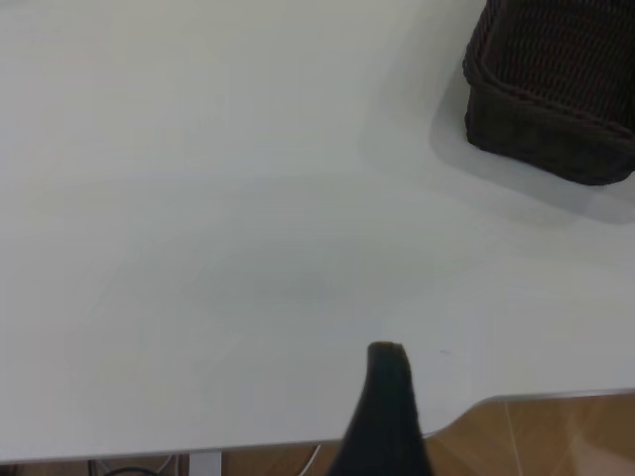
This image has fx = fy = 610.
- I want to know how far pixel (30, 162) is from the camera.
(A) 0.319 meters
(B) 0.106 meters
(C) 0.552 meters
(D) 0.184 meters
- C
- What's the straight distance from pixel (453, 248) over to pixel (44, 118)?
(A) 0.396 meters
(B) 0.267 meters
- A
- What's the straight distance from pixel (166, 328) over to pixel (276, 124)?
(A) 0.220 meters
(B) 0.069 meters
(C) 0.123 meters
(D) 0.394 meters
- A
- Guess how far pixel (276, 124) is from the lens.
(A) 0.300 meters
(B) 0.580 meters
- B
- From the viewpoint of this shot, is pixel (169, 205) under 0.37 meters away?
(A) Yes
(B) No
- B
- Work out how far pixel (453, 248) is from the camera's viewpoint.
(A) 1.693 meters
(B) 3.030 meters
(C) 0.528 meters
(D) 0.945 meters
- C
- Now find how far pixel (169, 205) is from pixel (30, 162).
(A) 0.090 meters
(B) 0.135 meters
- B
